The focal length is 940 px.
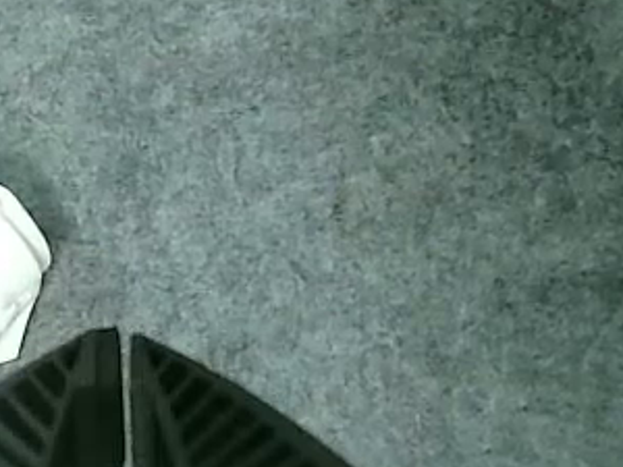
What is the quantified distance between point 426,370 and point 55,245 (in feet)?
0.39

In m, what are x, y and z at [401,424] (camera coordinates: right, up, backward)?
(0.026, -0.056, -0.287)

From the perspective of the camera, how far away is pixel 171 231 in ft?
0.94

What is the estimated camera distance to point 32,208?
0.29m

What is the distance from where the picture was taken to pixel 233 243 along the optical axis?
28.8cm

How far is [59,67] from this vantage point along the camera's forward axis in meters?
0.29

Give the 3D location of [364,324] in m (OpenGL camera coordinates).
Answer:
(0.016, -0.027, -0.287)

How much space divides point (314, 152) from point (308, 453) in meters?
0.19

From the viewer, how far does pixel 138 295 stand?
0.945ft

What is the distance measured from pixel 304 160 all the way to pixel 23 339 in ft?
0.34

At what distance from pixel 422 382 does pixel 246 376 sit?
52 millimetres

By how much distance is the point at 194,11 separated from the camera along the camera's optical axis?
0.29 meters

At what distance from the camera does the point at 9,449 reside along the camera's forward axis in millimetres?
104

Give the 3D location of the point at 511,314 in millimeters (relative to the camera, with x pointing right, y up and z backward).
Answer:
(58, -23, -287)

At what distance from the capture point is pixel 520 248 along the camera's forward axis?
0.29 metres

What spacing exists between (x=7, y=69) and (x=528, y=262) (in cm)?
17.1

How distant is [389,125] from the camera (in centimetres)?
28.7

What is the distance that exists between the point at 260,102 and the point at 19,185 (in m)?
0.08
